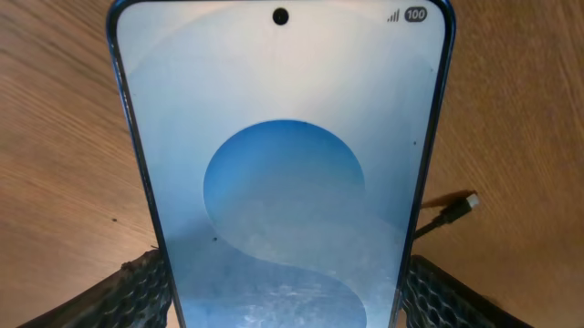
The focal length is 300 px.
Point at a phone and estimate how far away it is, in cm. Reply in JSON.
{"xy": [283, 91], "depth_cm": 7.0}
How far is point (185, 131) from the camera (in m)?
0.074
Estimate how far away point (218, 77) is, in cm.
6.9
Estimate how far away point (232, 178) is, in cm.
7.9
